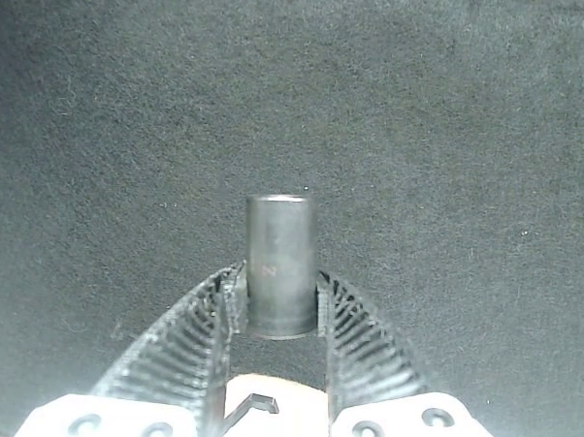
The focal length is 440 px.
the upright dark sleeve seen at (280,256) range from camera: 11.2 centimeters.
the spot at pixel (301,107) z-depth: 20.4 centimeters.
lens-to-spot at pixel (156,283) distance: 22.1 centimeters.
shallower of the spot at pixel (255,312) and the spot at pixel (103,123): The spot at pixel (255,312).
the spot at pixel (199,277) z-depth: 22.0 centimeters.
